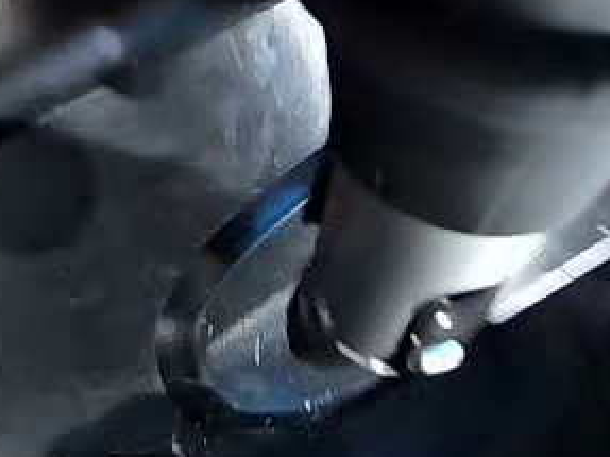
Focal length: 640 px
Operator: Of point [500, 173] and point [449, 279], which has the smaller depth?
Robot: Point [500, 173].
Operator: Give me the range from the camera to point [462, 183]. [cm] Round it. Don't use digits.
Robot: Eight centimetres.
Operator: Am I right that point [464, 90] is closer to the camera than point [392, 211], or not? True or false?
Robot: True.
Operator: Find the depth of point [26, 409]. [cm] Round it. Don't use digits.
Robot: Nineteen centimetres.
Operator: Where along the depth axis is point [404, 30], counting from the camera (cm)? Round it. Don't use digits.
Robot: Seven centimetres.
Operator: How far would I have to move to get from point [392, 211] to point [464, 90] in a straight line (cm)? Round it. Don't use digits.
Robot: Three centimetres.
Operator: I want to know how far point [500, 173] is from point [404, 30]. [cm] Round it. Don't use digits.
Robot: Two centimetres.
